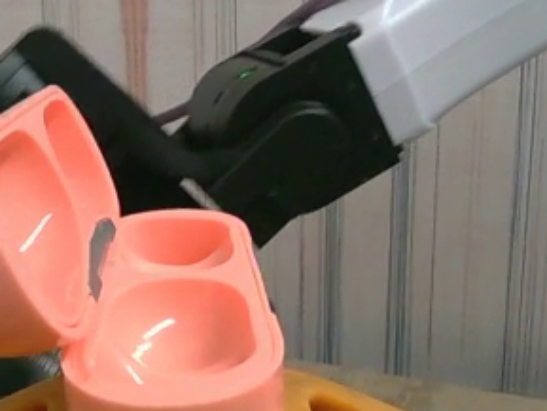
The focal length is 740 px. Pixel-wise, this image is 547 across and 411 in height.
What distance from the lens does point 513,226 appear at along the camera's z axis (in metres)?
0.78

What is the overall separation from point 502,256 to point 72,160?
0.74 meters

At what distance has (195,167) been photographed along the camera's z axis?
284 millimetres

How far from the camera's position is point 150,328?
0.243ft

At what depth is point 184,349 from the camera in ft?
0.24

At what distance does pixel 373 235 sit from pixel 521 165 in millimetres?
163

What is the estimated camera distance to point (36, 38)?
0.26 metres

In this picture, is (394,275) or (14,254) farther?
(394,275)

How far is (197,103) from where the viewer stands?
1.064ft

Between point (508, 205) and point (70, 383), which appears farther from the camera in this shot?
point (508, 205)

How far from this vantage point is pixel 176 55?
82.2 cm

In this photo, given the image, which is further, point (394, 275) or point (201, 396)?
point (394, 275)

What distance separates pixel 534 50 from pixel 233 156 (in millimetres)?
141

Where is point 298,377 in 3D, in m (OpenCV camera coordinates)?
(0.003, 0.020, 0.089)

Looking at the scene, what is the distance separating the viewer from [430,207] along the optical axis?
795 millimetres

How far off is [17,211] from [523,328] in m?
0.79

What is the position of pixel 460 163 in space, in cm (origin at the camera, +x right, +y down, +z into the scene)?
(18.6, -4.3, 77.6)

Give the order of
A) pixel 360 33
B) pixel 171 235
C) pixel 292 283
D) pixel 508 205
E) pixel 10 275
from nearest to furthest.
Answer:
pixel 10 275 → pixel 171 235 → pixel 360 33 → pixel 508 205 → pixel 292 283

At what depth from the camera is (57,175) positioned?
86 millimetres

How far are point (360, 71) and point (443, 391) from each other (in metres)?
0.53

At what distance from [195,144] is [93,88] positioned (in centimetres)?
5.7

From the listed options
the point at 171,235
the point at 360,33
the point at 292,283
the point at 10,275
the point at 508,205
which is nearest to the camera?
the point at 10,275

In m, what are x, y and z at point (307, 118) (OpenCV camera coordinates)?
(0.012, -0.032, 0.273)
